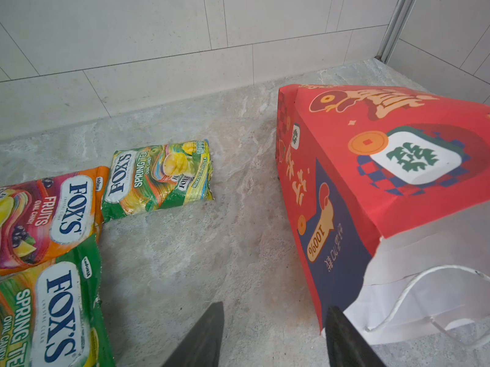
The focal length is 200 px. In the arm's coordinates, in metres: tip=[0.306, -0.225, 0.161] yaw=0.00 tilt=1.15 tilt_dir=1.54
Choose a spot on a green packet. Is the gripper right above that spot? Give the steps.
Green packet: at (160, 176)
Where the gripper would land: (265, 343)
Error right in the image: about -0.148 m
Error up in the image: about 0.169 m
Image right, in the arm's axes = (cos(yaw), sin(yaw)) = (cos(0.00), sin(0.00)) = (1.000, 0.000)
Image up, in the arm's axes = (-sin(yaw), cos(yaw)) = (0.000, 1.000)
Move = error right * image right + error up * image up = -0.148 * (1.000, 0.000) + 0.169 * (0.000, 1.000) = (-0.148, 0.169) m
Goal = tip + move = (0.306, -0.225) + (-0.148, 0.169) = (0.158, -0.056) m
Distance to move = sqrt((-0.148)^2 + 0.169^2) = 0.225 m
Lined up (within 0.02 m)? 0.225 >= 0.02, so no
